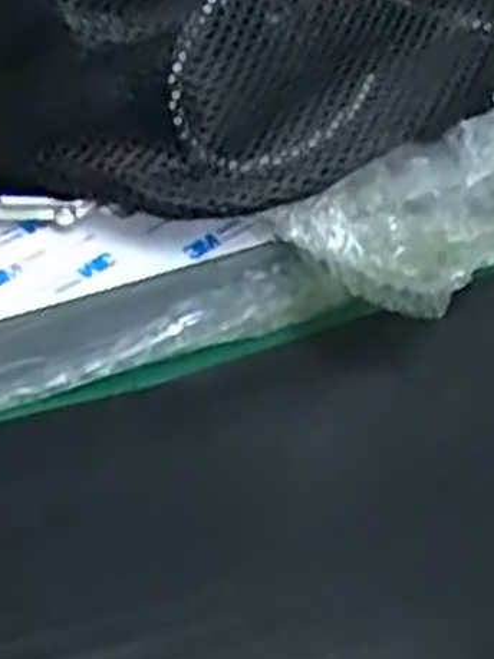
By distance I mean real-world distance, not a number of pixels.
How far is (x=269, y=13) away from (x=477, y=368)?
0.13 meters

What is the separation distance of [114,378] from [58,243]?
4.7 centimetres

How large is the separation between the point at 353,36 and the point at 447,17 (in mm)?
33

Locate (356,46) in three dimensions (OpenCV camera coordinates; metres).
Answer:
(0.035, -0.089, 0.332)

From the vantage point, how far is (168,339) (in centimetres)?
34.2

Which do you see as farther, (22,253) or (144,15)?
(22,253)

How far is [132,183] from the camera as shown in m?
0.32

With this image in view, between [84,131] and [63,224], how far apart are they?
0.03 metres

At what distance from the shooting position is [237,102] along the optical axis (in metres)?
0.32

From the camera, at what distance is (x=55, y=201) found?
0.33m

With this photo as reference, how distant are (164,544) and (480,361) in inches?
4.77

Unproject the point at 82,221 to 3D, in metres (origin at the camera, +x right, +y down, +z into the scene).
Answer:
(-0.052, -0.034, 0.335)

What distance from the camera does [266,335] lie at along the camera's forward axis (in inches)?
14.16

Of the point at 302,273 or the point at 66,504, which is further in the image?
the point at 302,273

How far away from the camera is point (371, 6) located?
0.33m

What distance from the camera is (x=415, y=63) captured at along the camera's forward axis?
1.110 feet

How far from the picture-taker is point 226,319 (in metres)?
0.35

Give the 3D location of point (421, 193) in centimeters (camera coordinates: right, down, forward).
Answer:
(5.9, -4.6, 35.6)

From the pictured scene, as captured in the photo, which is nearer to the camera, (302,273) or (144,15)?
(144,15)

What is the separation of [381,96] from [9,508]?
6.72 inches

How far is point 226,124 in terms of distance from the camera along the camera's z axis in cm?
31.6
